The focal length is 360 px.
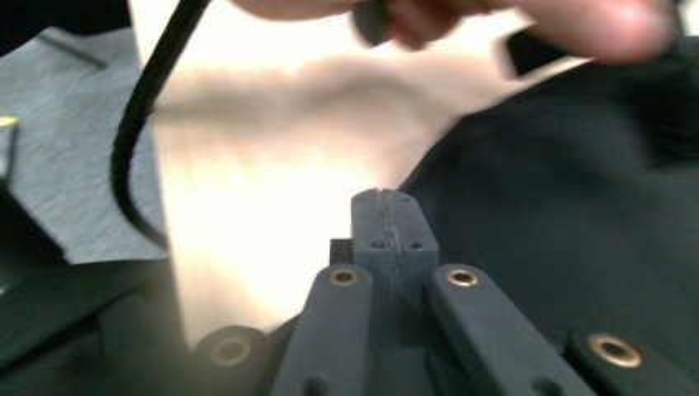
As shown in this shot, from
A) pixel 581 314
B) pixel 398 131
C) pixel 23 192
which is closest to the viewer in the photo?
pixel 581 314

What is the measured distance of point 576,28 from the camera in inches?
3.88

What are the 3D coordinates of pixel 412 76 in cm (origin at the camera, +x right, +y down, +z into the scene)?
(3.6, -6.8, 20.3)

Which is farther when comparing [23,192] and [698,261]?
[23,192]

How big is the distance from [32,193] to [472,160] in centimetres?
122.1

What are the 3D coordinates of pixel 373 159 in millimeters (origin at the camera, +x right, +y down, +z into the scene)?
(12, -18, 172)

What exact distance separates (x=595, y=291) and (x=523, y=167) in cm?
6.0

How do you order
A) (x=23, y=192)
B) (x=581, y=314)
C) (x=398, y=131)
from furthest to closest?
1. (x=23, y=192)
2. (x=398, y=131)
3. (x=581, y=314)

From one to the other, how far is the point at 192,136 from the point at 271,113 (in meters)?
0.042

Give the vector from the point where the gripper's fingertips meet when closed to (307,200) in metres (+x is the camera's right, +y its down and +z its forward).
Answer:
(-0.027, -0.005, 0.047)

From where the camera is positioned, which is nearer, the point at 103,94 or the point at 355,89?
the point at 355,89

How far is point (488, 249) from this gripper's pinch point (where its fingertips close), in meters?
0.064

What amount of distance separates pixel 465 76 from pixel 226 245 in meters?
0.156

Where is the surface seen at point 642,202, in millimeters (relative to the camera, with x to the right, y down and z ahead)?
(130, 2, 157)

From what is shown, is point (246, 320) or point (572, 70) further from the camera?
point (572, 70)

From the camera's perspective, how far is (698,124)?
0.118m

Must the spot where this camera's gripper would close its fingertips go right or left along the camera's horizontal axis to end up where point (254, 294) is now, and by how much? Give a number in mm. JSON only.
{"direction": "left", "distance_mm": 45}

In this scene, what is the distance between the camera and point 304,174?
0.167 metres

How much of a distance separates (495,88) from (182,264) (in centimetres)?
18.0

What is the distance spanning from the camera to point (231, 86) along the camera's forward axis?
0.200 metres

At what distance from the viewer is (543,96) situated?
0.620 feet

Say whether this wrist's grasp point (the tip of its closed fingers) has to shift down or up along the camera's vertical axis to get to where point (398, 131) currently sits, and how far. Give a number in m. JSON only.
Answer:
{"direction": "up", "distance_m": 0.040}

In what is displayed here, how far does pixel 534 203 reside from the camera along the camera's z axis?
0.524ft

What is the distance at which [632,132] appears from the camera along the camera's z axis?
0.174 metres

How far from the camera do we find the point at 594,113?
0.182 m

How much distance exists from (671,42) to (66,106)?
144.7cm

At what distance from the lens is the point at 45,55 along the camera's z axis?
1254mm
